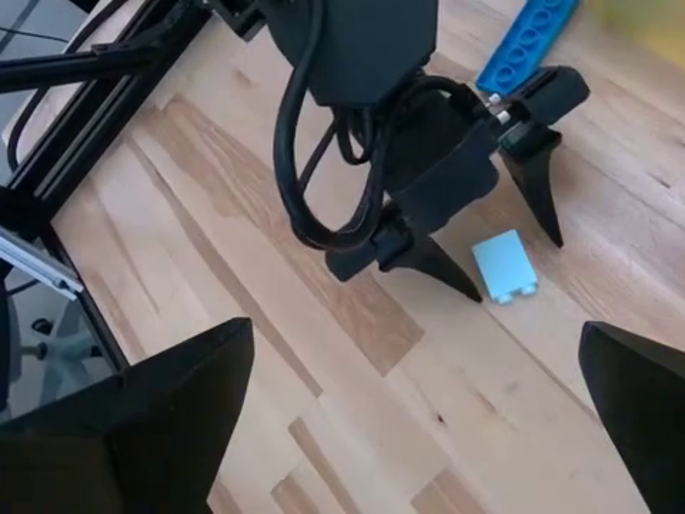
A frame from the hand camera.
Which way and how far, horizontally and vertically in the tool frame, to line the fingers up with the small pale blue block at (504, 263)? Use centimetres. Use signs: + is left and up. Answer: (-7.3, -5.6)
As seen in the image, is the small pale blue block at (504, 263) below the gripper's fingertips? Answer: no
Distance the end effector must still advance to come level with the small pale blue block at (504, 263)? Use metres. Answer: 0.195
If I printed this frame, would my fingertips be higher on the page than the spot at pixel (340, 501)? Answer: yes
